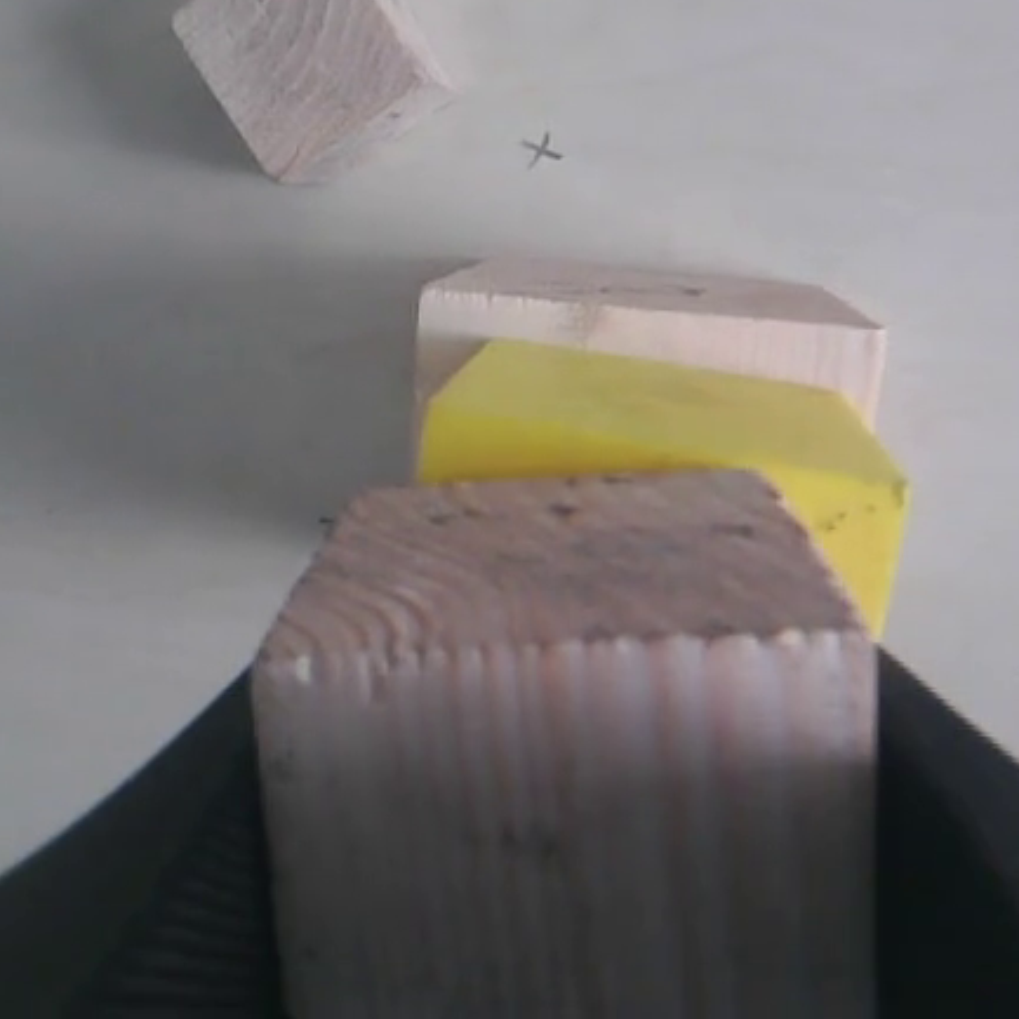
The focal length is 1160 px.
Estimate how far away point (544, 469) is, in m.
0.15
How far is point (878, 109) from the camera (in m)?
0.27
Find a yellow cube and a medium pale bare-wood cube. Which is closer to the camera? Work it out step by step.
Yellow cube: pixel (530, 408), depth ~ 15.4 cm
Medium pale bare-wood cube: pixel (563, 707), depth ~ 8.9 cm
Depths: 8.9 < 15.4
Answer: medium pale bare-wood cube
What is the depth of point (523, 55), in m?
0.27
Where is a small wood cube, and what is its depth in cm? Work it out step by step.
Location: (751, 325)
Edge pixels: (416, 345), (885, 340)
Size in pixels = sqrt((885 - 416)**2 + (345 - 340)**2) = 469 px
Physical size ~ 8.1 cm
Depth = focal length * physical size / size in pixels = 1160 * 8.1 / 469 = 20.0 cm
